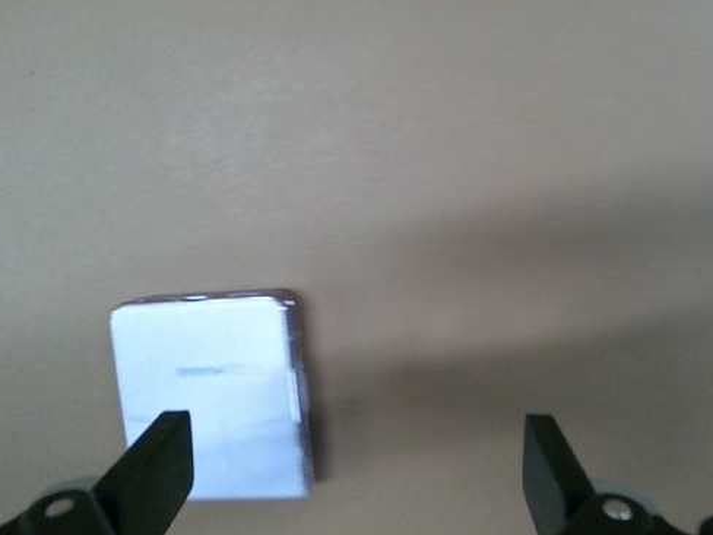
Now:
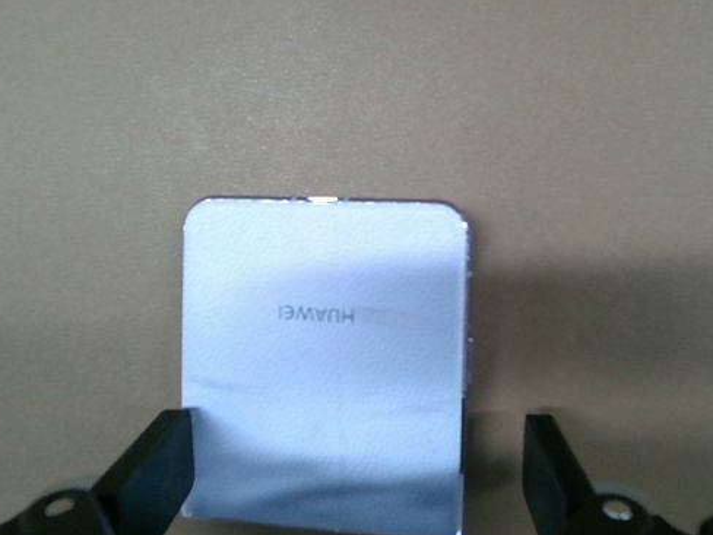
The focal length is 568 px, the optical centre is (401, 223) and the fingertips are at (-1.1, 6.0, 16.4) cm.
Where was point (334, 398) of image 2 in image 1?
[218, 421]
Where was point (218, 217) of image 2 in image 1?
[130, 316]
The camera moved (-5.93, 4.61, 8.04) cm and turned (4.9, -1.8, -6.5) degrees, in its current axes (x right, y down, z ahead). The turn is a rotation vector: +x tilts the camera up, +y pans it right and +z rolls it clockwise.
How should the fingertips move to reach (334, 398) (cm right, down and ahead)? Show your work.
Match in image 1: (218, 421)
Lens distortion: small
Without the rotation = (218, 421) rotated by (-4.9, 1.8, 6.5) degrees = (207, 453)
Parallax in x = 207 − 334 = -127 px
Pixels from centre = 207 − 401 = -194 px
Depth = (focal length × move right − pixels from centre × move ahead) ÷ parallax = (568 × (-5.93) − (-194) × 8.04) ÷ (-127) = (-3368.24 − (-1559.76)) ÷ (-127) = -1808.48 ÷ (-127) = 14.2 cm
Right of the camera = (x − centre x) × depth ÷ focal length = (334 − 401) × 14.2 ÷ 568 = -1.7 cm
Down from the camera = (y − centre y) × depth ÷ focal length = (398 − 223) × 14.2 ÷ 568 = 4.4 cm
Offset = (right, down, depth) − fingertips = (-1.7, 4.4, 14.2) − (-1.1, 6.0, 16.4) = (-0.6, -1.6, -2.2) cm
Is that point where the fingertips would close? maybe
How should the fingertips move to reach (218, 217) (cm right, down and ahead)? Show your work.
Match in image 1: (130, 316)
Lens distortion: small
Without the rotation = (130, 316) rotated by (-4.9, 1.8, 6.5) degrees = (136, 334)
Parallax in y = 334 − 217 = 117 px
Pixels from centre = 334 − 223 = 111 px
Depth = (focal length × move down − pixels from centre × move ahead) ÷ parallax = (568 × 4.61 − 111 × 8.04) ÷ 117 = (2618.48 − 892.44) ÷ 117 = 1726.04 ÷ 117 = 14.8 cm
Right of the camera = (x − centre x) × depth ÷ focal length = (218 − 401) × 14.8 ÷ 568 = -4.8 cm
Down from the camera = (y − centre y) × depth ÷ focal length = (217 − 223) × 14.8 ÷ 568 = -0.2 cm
Offset = (right, down, depth) − fingertips = (-4.8, -0.2, 14.8) − (-1.1, 6.0, 16.4) = (-3.7, -6.2, -1.6) cm
Is that point where the fingertips would close? no
